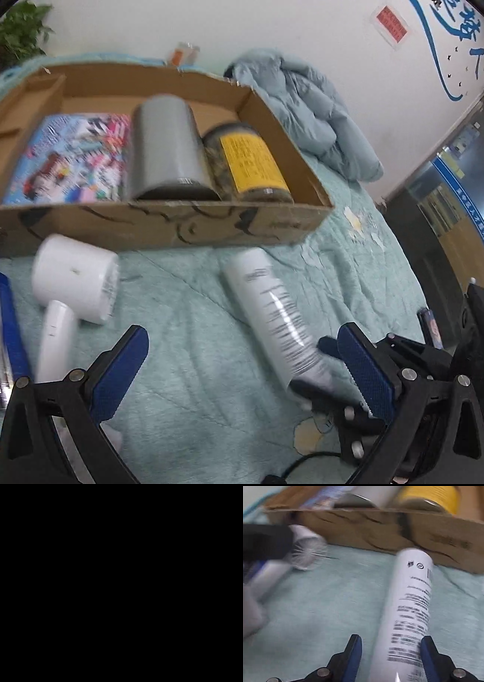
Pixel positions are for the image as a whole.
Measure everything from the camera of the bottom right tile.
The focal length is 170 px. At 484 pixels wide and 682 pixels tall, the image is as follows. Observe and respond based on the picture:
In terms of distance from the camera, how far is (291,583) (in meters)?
0.230

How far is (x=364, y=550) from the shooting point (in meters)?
0.226

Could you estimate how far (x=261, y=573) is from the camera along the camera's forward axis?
218mm

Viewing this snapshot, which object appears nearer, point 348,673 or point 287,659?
point 348,673

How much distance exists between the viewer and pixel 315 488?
35.4 centimetres

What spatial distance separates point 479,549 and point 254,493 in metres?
1.071

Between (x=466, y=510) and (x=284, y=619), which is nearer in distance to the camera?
(x=284, y=619)

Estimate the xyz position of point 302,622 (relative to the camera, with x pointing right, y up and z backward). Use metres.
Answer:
(-0.070, -0.042, -0.187)

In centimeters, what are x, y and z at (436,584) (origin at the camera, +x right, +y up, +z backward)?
(7.9, 0.0, -17.9)

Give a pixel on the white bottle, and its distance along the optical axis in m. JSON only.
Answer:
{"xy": [408, 627], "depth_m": 0.115}

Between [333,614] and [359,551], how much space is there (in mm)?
92

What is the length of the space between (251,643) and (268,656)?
0.128 feet

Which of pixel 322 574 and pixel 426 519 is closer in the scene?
pixel 426 519

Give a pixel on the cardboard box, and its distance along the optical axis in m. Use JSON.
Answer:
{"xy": [434, 539], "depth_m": 0.161}

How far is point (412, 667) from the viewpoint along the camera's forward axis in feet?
0.318

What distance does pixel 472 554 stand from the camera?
150mm

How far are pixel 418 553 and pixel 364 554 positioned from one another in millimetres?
77

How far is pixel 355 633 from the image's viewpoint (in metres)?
0.163

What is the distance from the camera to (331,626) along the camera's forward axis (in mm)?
173
